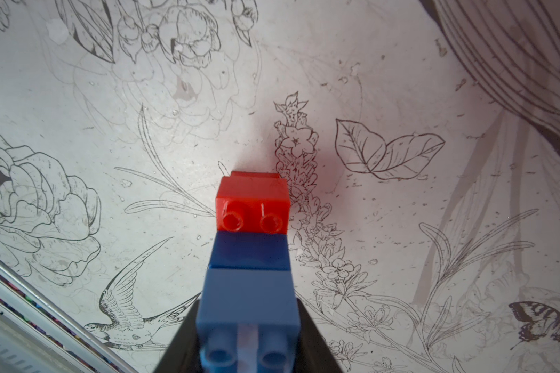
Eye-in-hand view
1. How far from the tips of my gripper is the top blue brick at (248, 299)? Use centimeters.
2.2 cm
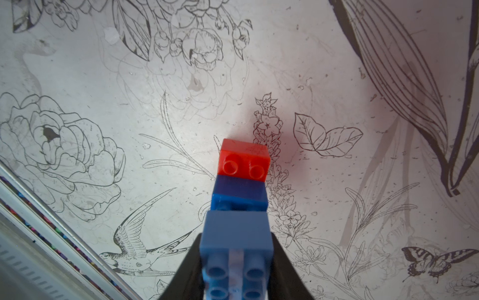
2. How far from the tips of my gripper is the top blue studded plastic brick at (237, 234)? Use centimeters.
2.3 cm
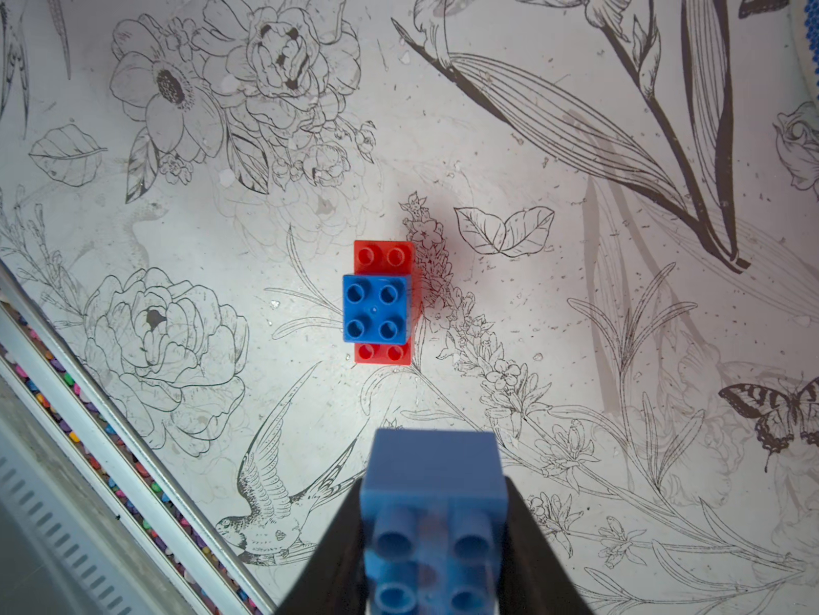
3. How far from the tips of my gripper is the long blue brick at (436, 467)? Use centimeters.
2.2 cm
